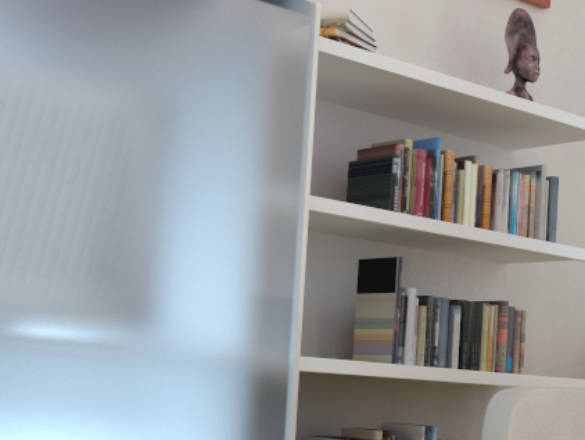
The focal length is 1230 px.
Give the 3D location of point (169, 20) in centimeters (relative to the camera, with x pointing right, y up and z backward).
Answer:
(-29, 48, -302)

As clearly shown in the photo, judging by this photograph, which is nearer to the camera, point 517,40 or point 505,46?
point 517,40

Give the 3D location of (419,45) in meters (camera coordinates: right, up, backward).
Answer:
(0.46, 0.63, -4.54)

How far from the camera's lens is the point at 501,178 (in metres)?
4.16

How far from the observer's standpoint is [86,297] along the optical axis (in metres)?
2.82

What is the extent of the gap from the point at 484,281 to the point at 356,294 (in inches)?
34.5

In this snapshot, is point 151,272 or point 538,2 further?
point 538,2

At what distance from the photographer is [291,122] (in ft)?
10.7

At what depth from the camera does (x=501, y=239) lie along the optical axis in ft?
13.4

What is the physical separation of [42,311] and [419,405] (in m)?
2.02

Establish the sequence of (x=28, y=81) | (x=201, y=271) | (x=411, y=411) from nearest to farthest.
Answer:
(x=28, y=81)
(x=201, y=271)
(x=411, y=411)

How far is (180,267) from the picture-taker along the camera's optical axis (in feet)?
9.82

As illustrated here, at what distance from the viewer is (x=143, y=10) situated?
2980mm

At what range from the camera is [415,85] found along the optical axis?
394 centimetres

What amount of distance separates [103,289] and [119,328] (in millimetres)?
100

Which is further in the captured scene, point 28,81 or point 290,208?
point 290,208

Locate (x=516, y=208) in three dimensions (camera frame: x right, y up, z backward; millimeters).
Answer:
(767, 37, -4216)

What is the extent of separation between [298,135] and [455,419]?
171 cm

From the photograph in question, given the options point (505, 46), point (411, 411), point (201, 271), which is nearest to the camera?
point (201, 271)

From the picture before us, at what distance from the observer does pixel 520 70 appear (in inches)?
177

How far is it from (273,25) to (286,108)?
0.70ft

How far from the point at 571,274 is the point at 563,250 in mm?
787

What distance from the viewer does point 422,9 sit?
4.56 metres
